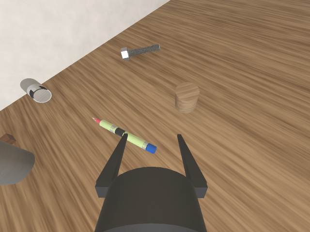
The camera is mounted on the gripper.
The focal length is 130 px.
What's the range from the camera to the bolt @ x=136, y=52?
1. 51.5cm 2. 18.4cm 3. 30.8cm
3
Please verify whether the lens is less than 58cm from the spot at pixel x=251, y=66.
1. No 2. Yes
2
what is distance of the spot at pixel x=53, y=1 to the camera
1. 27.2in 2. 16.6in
2
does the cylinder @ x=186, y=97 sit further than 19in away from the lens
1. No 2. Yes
1
